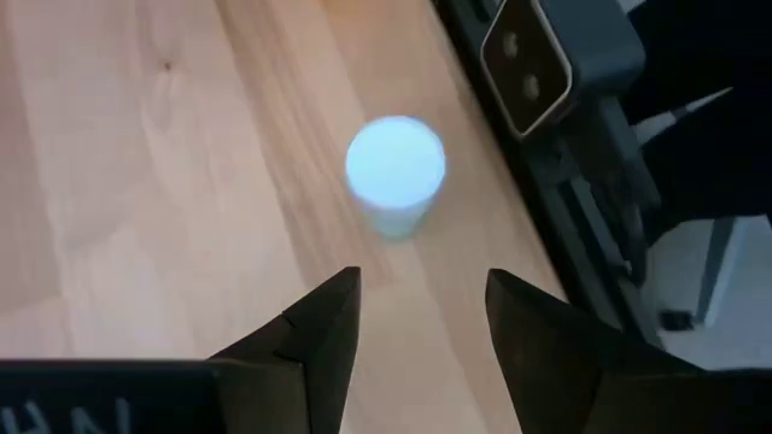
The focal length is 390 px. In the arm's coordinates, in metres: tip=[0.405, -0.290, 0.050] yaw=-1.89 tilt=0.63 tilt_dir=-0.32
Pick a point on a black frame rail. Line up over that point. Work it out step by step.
Black frame rail: at (567, 157)
Spot straight below the gripper: (415, 302)
Gap right in the image ≈ 0.061 m
Gap up in the image ≈ 0.056 m
Image right, in the arm's axes = (cos(yaw), sin(yaw)) = (cos(-1.89), sin(-1.89)) = (-0.314, -0.949)
Image up, in the arm's axes = (-sin(yaw), cos(yaw)) = (0.949, -0.314)
Move = gap right × image right + gap up × image up = 0.061 × (-0.314, -0.949) + 0.056 × (0.949, -0.314) = (0.034, -0.075) m
Goal = tip + move = (0.405, -0.290) + (0.034, -0.075) = (0.439, -0.365) m
Distance to move = √(0.034² + (-0.075)²) = 0.082 m
Lined up before the move (within 0.02 m)? 0.082 ≥ 0.02, so no
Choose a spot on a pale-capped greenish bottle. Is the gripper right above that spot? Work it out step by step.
Pale-capped greenish bottle: at (396, 163)
Spot straight below the gripper: (415, 302)
Gap right in the image ≈ -0.008 m
Gap up in the image ≈ 0.031 m
Image right, in the arm's axes = (cos(yaw), sin(yaw)) = (cos(-1.89), sin(-1.89)) = (-0.314, -0.949)
Image up, in the arm's axes = (-sin(yaw), cos(yaw)) = (0.949, -0.314)
Move = gap right × image right + gap up × image up = -0.008 × (-0.314, -0.949) + 0.031 × (0.949, -0.314) = (0.032, -0.002) m
Goal = tip + move = (0.405, -0.290) + (0.032, -0.002) = (0.437, -0.292) m
Distance to move = √(0.032² + (-0.002)²) = 0.032 m
Lined up (within 0.02 m)? 0.032 ≥ 0.02, so no
